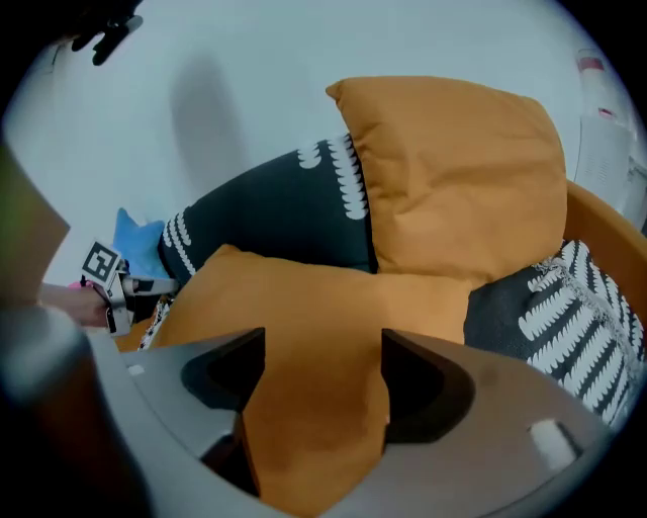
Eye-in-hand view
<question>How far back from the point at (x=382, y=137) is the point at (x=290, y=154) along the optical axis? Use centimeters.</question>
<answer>Roughly 13.3 cm farther from the camera.</answer>
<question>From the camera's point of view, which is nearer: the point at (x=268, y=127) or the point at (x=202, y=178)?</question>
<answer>The point at (x=268, y=127) is in front.</answer>
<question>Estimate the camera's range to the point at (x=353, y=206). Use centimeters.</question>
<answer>Somewhere near 29.7 cm.</answer>
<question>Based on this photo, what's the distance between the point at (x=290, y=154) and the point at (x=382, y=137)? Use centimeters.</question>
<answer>Roughly 20.9 cm.</answer>
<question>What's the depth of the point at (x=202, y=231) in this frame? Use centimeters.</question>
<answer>Approximately 38.3 cm.</answer>
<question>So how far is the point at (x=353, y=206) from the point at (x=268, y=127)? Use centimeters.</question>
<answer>My estimate is 27.1 cm.</answer>
